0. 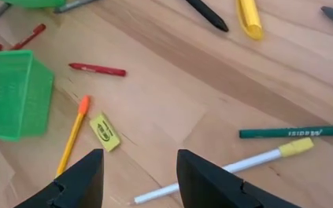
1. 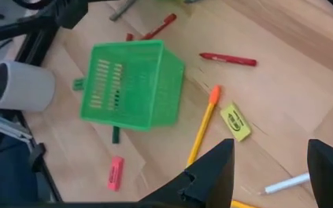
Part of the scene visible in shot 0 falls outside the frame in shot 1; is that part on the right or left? right
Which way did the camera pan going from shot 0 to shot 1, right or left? left
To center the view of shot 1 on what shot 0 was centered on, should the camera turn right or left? right
